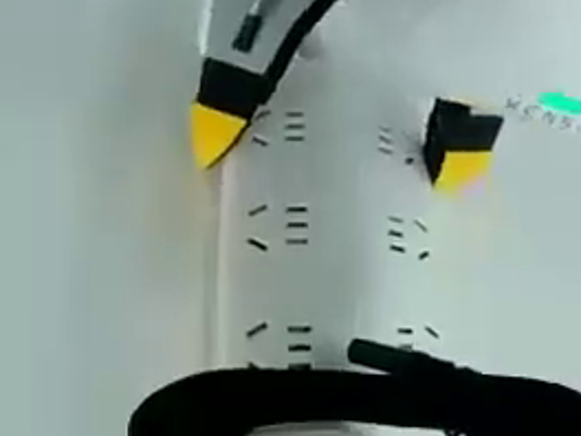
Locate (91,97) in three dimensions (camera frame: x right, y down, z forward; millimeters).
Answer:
(-100, -63, 217)

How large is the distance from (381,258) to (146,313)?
0.098 meters

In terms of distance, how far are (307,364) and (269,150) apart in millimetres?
88

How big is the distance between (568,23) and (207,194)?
0.178 metres

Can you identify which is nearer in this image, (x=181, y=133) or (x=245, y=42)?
(x=245, y=42)

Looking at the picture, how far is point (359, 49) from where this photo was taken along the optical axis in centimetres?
22.9

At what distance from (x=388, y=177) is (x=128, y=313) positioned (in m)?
0.124

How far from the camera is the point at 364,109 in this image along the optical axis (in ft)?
0.692

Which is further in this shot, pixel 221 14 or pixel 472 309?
pixel 472 309

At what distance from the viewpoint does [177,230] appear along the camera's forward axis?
0.654 feet

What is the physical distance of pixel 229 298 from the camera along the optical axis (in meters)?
0.173

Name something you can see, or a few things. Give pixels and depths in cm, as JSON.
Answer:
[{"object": "power strip", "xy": [340, 225], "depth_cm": 18.2}]

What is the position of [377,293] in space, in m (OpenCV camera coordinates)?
(0.033, 0.029, 0.173)

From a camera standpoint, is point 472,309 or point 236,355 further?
point 472,309

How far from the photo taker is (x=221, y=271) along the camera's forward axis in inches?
7.05

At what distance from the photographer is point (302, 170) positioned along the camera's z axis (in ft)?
0.627

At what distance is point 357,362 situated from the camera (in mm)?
158

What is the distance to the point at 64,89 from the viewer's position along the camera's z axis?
215 mm
